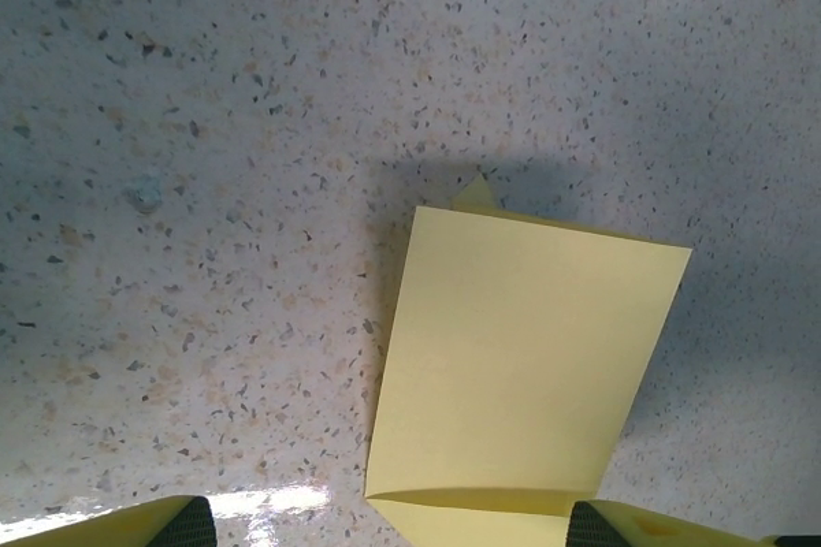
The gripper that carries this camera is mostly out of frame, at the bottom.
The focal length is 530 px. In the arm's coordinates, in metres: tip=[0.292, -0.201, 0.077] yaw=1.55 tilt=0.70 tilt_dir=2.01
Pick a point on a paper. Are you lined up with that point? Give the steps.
Paper: pixel (530, 320)
Where the gripper would land if lowered straight down: (243, 415)
Offset right in the image ≈ 0.082 m
Offset up in the image ≈ 0.023 m
Image right, in the arm's axes = (cos(yaw), sin(yaw)) = (cos(1.55), sin(1.55)) = (0.021, 1.000)
Image up, in the arm's axes = (-sin(yaw), cos(yaw)) = (-1.000, 0.021)
Move = offset right · image right + offset up · image up = 0.082 · (0.021, 1.000) + 0.023 · (-1.000, 0.021) = (-0.021, 0.082) m
New position = tip + move = (0.292, -0.201) + (-0.021, 0.082) = (0.271, -0.119) m
Distance to move = √((-0.021)² + 0.082²) = 0.085 m
Lined up (within 0.02 m)? 0.085 ≥ 0.02, so no
